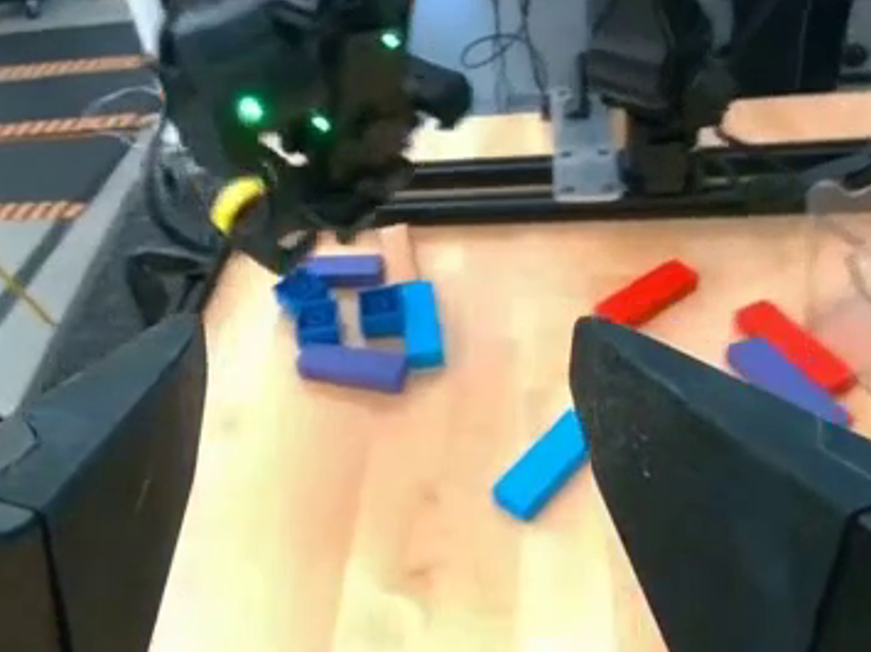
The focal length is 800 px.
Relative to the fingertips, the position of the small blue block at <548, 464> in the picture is lower.
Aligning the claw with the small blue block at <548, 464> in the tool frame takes 12 centimetres to the right and 23 centimetres down.
